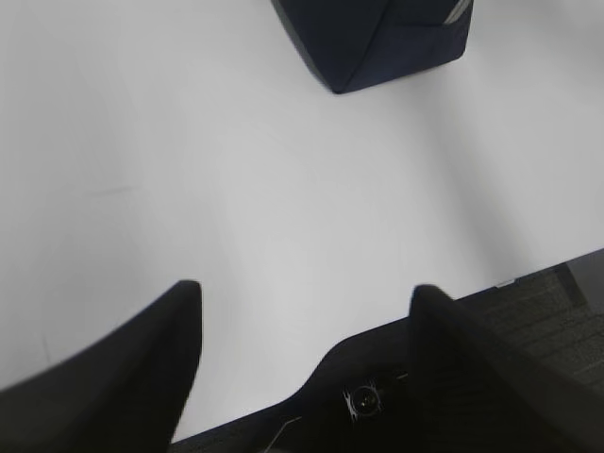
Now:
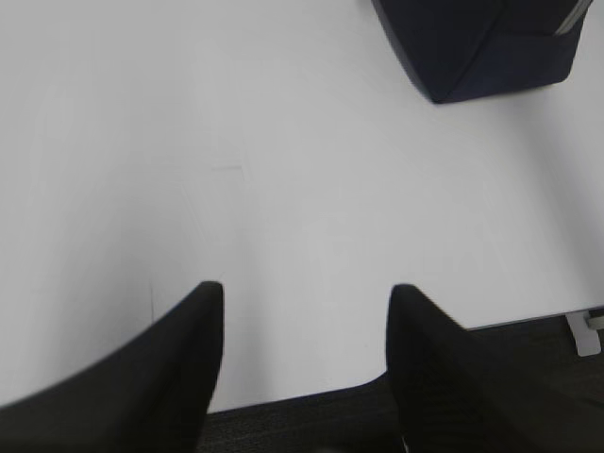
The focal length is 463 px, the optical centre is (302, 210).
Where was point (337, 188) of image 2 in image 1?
[241, 198]
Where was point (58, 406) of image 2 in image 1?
on the gripper
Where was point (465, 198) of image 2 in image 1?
[372, 194]
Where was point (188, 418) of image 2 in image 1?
on the gripper
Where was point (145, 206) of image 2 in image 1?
[26, 245]
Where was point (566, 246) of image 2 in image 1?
[469, 232]
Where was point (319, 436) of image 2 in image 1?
hidden
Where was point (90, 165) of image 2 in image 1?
out of view
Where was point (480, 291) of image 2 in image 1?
[391, 288]
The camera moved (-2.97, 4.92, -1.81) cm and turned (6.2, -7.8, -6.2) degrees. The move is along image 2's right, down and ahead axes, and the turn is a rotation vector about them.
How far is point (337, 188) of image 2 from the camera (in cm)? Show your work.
Same point in image 1: (241, 198)
Lens distortion: small
With the camera's turn undone = (241, 198) rotated by (-6.2, 7.8, 6.2) degrees = (303, 245)
Parallax in y = 245 - 188 = 57 px
Pixels from centre = 245 - 210 = 35 px
Depth = (focal length * move down - pixels from centre * move ahead) / parallax = (463 * 4.92 - 35 * (-1.81)) / 57 = (2277.96 - (-63.35)) / 57 = 2341.31 / 57 = 41.1 cm
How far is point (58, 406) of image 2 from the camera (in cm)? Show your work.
Same point in image 1: it moves with the camera, so can't triangulate
Estimated depth ~ 6.2 cm
